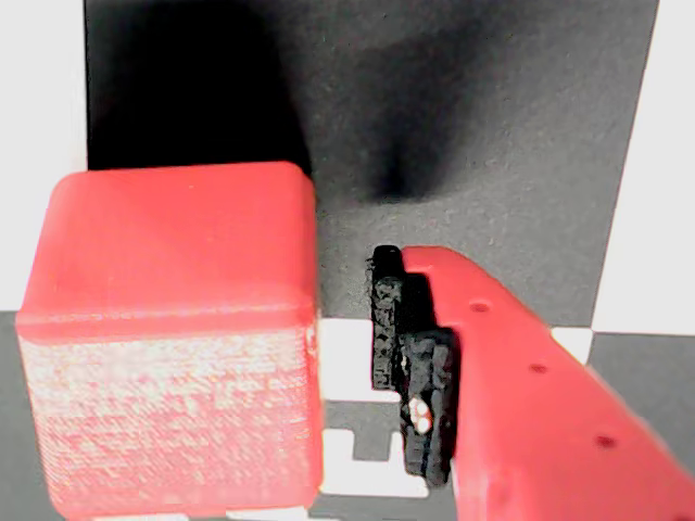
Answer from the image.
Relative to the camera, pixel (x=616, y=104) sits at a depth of 6.5 cm.
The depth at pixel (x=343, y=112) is 6.5 cm.
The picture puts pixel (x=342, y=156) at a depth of 6.6 cm.
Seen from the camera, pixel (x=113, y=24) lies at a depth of 6.0 cm.
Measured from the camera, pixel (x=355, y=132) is 6.5 cm away.
